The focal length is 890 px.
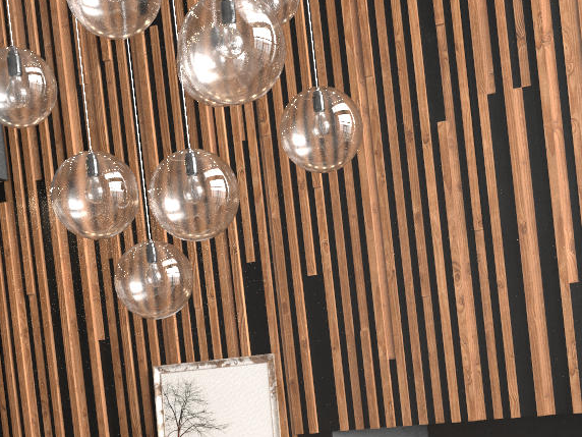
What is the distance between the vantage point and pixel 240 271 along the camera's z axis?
16.0 feet

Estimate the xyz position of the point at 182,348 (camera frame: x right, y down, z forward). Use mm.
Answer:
(-610, 728, 4961)

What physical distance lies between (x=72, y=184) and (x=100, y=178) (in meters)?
0.07

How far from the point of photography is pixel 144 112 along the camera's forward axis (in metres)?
5.14

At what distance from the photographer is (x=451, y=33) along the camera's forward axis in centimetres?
468

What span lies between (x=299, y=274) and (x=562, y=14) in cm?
180

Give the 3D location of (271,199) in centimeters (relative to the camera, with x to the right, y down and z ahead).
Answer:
(-11, -10, 487)

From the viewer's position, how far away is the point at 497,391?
439cm

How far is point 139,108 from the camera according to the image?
5.17 metres

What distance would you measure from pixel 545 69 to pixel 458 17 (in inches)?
20.2

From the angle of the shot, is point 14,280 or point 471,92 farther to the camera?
point 14,280

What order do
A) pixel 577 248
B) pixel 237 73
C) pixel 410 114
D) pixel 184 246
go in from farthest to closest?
pixel 184 246
pixel 410 114
pixel 577 248
pixel 237 73

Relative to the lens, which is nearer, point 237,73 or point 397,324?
point 237,73

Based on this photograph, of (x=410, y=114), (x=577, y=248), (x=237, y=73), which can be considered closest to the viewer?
(x=237, y=73)

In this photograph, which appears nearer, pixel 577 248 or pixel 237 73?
pixel 237 73

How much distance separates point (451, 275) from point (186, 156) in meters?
2.52

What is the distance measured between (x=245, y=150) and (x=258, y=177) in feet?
0.58

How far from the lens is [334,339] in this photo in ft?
15.3

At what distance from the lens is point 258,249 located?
4877 mm

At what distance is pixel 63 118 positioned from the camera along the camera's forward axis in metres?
5.29

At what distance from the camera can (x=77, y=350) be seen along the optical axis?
5151mm

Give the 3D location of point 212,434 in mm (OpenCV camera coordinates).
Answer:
(-434, 1177, 4776)

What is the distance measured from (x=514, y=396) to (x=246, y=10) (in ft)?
9.81
